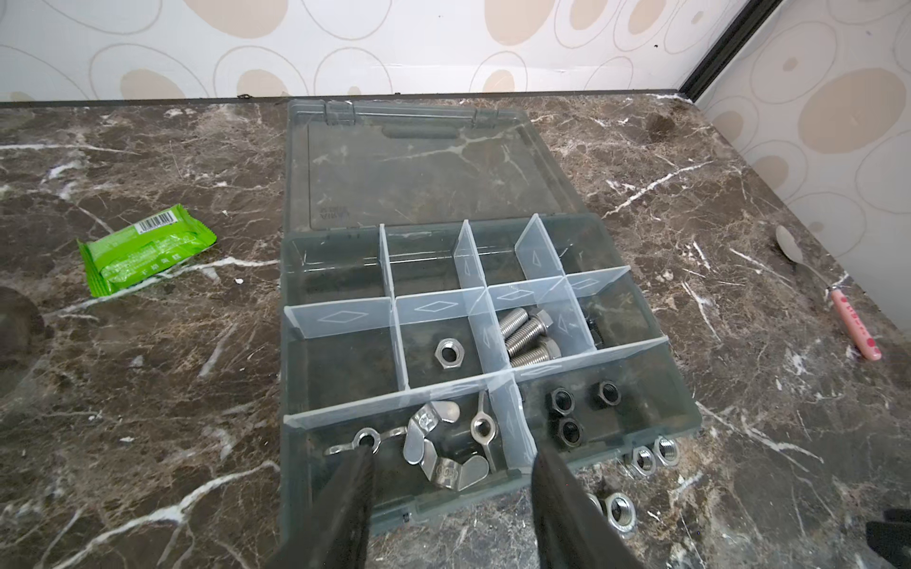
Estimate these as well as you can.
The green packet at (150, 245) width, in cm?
I'd put it at 4.1 cm.
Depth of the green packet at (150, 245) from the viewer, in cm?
25.1 cm, roughly.
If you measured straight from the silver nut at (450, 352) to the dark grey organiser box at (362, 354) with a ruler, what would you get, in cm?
Around 7.4 cm.
